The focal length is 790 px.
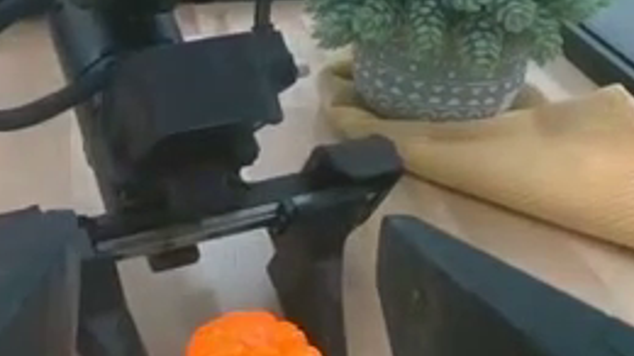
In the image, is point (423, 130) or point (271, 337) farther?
point (423, 130)

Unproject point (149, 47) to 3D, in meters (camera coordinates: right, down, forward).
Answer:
(-0.061, -0.048, 0.283)

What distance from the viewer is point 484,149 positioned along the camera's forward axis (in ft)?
1.41

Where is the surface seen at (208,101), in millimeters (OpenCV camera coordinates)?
(-37, -26, 262)

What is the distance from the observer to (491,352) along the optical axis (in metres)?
0.09

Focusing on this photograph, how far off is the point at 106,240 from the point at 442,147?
208mm

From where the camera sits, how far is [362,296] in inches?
14.19

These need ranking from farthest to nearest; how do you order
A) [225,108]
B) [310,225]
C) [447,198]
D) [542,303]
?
[447,198] → [310,225] → [225,108] → [542,303]

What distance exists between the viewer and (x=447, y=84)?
1.384 ft

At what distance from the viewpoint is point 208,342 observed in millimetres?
276

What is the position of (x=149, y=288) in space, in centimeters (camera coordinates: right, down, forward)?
(-7.4, 4.9, 34.5)

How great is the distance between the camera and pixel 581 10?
410 mm

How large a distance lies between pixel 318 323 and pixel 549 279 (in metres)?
0.12

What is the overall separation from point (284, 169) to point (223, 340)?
0.17 metres

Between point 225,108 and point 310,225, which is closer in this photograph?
point 225,108

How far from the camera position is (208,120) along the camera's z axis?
261mm

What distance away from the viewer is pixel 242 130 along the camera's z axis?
10.76 inches

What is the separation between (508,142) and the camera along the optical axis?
43.4cm

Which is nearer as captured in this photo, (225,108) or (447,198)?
(225,108)

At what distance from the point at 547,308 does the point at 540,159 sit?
1.147ft

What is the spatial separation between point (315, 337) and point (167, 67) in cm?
12.4

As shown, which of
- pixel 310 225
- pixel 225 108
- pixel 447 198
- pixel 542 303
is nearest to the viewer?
pixel 542 303

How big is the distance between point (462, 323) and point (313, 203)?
22.7cm
